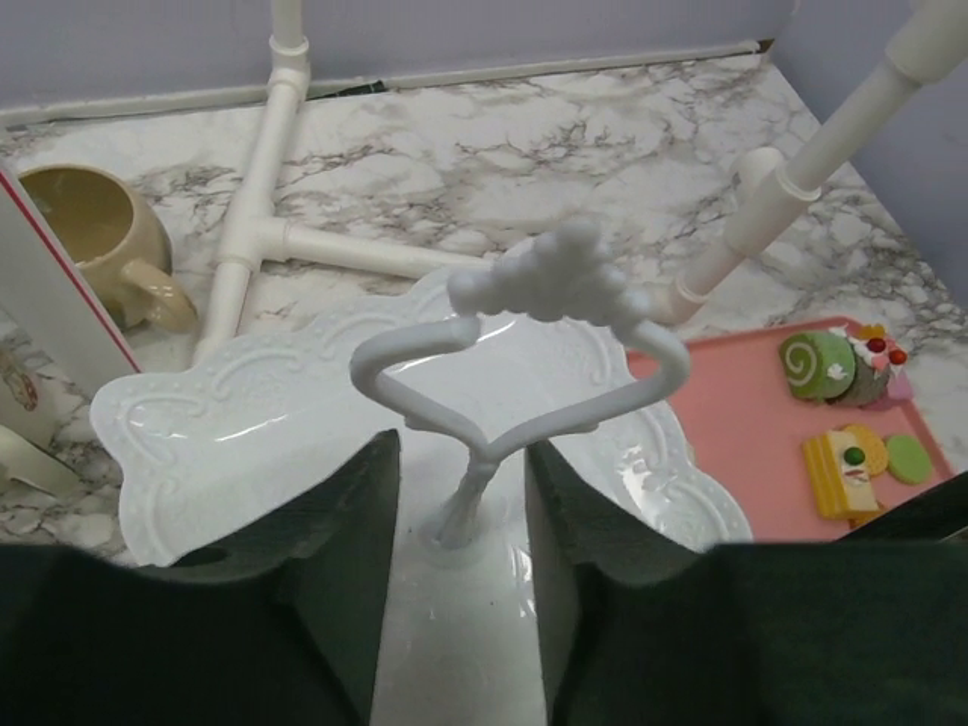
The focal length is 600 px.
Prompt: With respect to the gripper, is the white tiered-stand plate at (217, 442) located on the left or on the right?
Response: left

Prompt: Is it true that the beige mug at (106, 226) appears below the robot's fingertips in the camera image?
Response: no

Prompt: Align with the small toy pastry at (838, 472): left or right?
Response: right

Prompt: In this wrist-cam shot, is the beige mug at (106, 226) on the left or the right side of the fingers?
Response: left

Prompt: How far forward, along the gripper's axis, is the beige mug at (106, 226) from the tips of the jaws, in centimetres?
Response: about 25.6 centimetres

